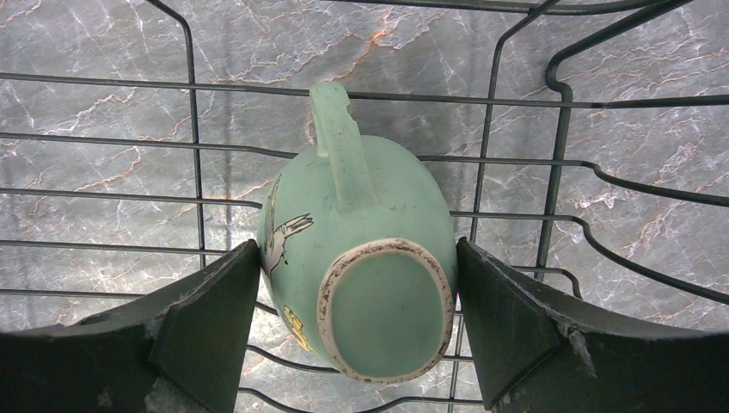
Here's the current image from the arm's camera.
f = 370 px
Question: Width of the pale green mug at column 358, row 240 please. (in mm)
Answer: 71 millimeters

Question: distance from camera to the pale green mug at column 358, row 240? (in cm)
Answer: 10.7 centimeters

